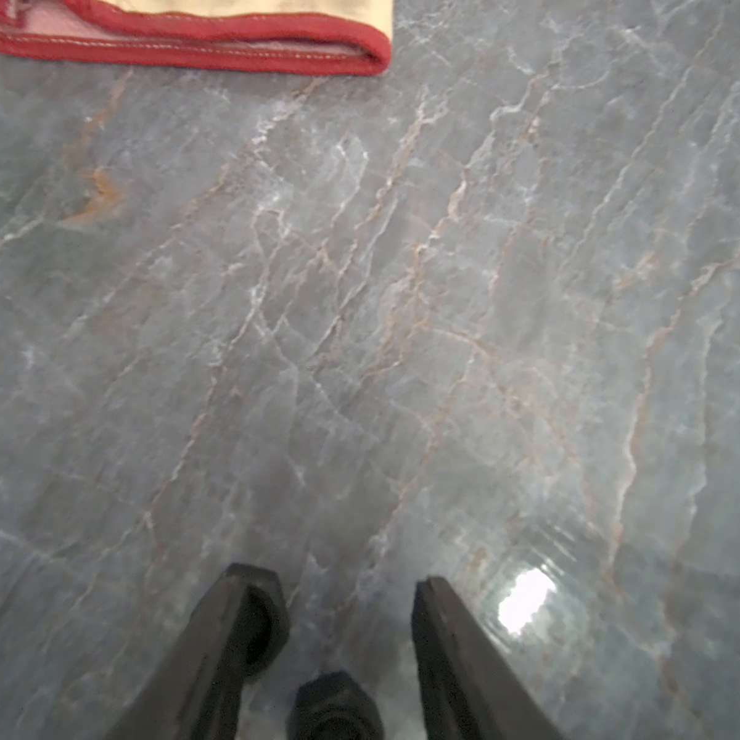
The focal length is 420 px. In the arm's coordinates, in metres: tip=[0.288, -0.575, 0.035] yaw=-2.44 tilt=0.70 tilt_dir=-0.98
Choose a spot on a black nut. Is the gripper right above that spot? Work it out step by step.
Black nut: pixel (333, 713)
Spot straight below the gripper: (319, 582)
Offset right in the picture ≈ 0.002 m
Offset up in the picture ≈ -0.023 m
Picture right, in the arm's axes = (cos(yaw), sin(yaw)) = (cos(-2.44), sin(-2.44)) = (-0.764, -0.645)
Picture up, in the arm's axes = (-sin(yaw), cos(yaw)) = (0.645, -0.764)
Move = offset right × picture right + offset up × picture up = 0.002 × (-0.764, -0.645) + (-0.023) × (0.645, -0.764) = (-0.016, 0.016) m
Target = tip + move = (0.288, -0.575) + (-0.016, 0.016) = (0.272, -0.559) m
Distance to move = √((-0.016)² + 0.016²) = 0.023 m
Lined up (within 0.02 m)? 0.023 ≥ 0.02, so no
